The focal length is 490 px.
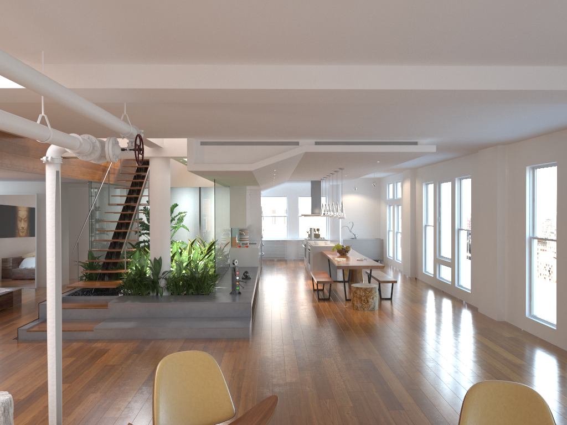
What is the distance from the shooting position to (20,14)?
2621 mm

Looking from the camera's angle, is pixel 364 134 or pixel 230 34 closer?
pixel 230 34

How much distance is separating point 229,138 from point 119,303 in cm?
292

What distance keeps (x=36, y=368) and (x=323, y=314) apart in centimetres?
434

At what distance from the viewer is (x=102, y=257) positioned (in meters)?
9.96

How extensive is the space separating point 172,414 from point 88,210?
10.00 meters

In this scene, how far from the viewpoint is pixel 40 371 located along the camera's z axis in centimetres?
531

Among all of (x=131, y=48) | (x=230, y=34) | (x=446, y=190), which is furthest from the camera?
(x=446, y=190)

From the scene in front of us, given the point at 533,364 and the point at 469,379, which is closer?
the point at 469,379

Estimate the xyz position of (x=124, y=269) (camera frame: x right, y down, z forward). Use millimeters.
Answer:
(-2652, 949, 8210)

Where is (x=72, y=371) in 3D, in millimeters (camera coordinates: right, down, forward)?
(-2269, 1714, 5288)

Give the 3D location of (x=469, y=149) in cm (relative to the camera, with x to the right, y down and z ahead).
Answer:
(304, -103, 801)

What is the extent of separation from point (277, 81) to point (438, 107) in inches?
72.4

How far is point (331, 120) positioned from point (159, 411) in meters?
3.43

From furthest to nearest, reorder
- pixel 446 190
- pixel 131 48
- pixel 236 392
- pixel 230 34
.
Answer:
pixel 446 190
pixel 236 392
pixel 131 48
pixel 230 34

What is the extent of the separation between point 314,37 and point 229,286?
6256mm

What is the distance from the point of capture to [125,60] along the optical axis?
3.43 m

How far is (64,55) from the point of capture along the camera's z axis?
3.33 meters

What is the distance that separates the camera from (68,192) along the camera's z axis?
12.2 metres

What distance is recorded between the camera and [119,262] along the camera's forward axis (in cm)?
876

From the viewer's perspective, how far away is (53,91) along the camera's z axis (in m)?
2.66

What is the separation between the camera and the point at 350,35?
2948mm

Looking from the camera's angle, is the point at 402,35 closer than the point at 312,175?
Yes
